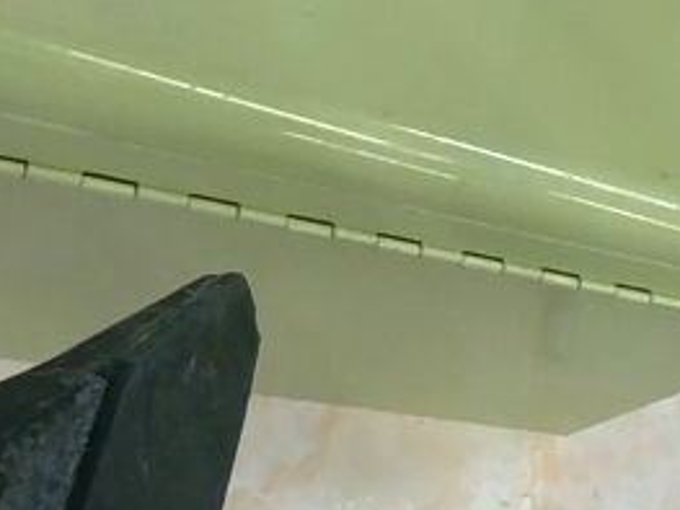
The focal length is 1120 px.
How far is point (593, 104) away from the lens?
310 millimetres

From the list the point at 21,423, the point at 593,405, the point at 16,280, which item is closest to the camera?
the point at 21,423

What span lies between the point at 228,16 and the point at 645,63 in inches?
5.02

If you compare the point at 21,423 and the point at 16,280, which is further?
the point at 16,280

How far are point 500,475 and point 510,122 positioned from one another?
0.754ft

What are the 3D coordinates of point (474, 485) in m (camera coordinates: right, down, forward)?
(0.058, 0.097, 0.479)

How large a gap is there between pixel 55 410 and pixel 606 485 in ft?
1.411

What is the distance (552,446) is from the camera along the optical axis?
49.7cm

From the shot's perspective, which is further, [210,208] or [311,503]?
[311,503]

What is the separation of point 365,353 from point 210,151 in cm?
14.3

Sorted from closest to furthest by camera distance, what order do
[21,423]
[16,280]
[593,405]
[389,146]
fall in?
[21,423]
[389,146]
[16,280]
[593,405]

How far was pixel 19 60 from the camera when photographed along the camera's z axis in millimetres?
254

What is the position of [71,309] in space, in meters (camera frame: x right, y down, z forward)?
(-0.080, 0.016, 0.369)

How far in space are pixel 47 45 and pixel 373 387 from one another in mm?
218

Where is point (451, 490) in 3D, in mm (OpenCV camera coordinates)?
(48, 98, 474)

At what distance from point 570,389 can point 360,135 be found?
0.186m

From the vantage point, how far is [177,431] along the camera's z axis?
0.128 m

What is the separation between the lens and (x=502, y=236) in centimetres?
30.2

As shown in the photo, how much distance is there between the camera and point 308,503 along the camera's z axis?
1.485 ft

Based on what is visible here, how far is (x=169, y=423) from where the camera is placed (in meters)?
0.126

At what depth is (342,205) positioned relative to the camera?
289 millimetres

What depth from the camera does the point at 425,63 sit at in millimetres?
293
